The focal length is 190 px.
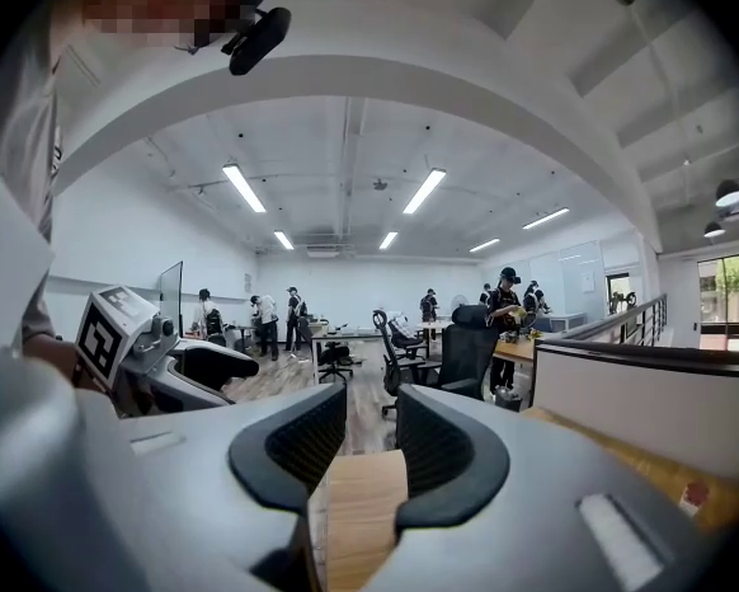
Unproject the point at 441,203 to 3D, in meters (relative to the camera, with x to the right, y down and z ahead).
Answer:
(1.786, -2.288, 4.321)

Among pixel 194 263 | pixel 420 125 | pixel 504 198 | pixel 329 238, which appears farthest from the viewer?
pixel 329 238

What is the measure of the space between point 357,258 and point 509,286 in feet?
14.61

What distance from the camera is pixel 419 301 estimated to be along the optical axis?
5768mm

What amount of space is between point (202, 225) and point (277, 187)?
183.6cm

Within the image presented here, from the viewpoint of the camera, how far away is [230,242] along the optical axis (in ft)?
13.83

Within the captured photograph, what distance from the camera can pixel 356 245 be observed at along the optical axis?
5689mm

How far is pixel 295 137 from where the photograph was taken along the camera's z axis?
2110 mm

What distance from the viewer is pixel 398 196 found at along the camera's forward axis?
402.0 centimetres

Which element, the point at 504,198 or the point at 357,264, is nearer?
the point at 504,198

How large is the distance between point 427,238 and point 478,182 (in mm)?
2558

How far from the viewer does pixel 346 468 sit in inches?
16.72

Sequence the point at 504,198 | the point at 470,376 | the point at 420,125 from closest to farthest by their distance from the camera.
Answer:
the point at 470,376
the point at 420,125
the point at 504,198

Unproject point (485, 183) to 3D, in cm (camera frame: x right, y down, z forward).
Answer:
(252.4, -243.2, 341.8)

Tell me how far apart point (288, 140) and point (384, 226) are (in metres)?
3.77

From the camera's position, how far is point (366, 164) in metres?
3.01

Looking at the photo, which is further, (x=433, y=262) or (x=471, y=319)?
(x=433, y=262)

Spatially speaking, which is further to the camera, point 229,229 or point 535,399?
point 229,229

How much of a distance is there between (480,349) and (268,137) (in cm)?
347.7

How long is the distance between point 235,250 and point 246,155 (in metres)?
3.03

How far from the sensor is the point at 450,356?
1507 millimetres

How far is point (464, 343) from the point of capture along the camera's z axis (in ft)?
4.58

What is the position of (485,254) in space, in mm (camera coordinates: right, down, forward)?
(4010, -1417, 5939)
